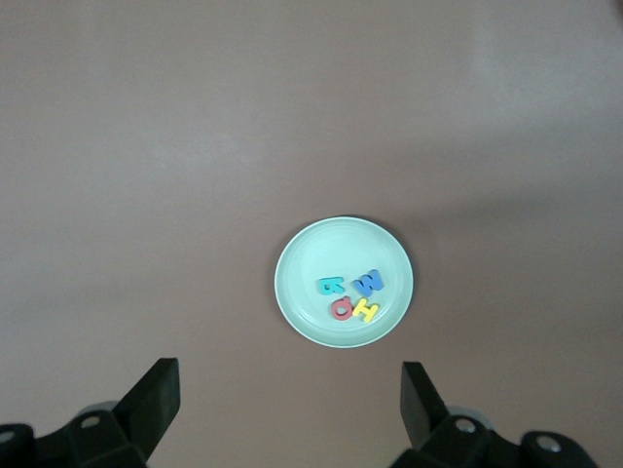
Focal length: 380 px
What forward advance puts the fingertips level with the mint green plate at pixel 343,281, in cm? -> 40.3 centimeters
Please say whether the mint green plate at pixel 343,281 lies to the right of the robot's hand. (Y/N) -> Y
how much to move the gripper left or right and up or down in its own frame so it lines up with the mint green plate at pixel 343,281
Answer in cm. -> right: 5.3 centimeters / down: 3.8 centimeters
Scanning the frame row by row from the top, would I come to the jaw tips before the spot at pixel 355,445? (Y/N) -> Y
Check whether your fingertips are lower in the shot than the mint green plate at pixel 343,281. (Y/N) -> Y
